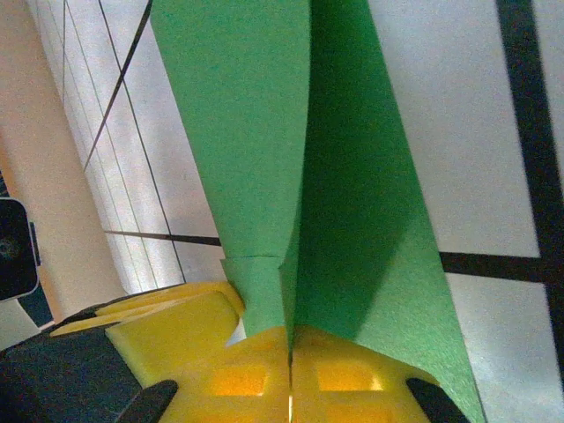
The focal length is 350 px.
From where the camera stands, is the spot at pixel (x=166, y=150) or the spot at pixel (x=204, y=28) closer? The spot at pixel (x=204, y=28)
Is the spot at pixel (x=382, y=82) nearer the camera than the spot at pixel (x=179, y=17) is? Yes
Can you tell how far the spot at pixel (x=438, y=219) is from the camera? Round it. Approx. 0.06 m
From this vantage point, how far off is the spot at pixel (x=140, y=207)? Round it. Approx. 0.27 m
From where this photo was taken, how far away is the spot at pixel (x=162, y=282)? Round it. Approx. 0.28 m
Estimate, in the real 3D scene, the distance from the spot at pixel (x=179, y=17) to the spot at pixel (x=382, y=82). Round it. Approx. 0.09 m
